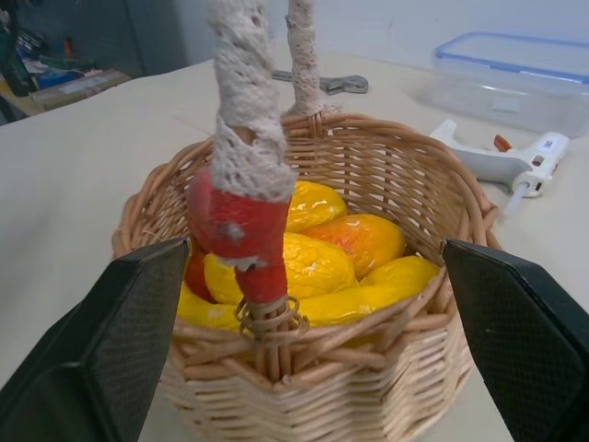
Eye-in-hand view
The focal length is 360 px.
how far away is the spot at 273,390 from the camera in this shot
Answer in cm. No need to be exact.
11 centimetres
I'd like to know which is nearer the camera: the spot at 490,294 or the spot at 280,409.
the spot at 490,294
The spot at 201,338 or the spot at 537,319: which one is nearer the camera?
the spot at 537,319
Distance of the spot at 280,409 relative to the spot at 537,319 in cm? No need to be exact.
9 centimetres
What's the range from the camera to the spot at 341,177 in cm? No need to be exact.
28 centimetres
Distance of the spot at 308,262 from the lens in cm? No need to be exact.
20 centimetres
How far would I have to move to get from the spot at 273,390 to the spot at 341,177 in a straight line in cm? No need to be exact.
19 centimetres
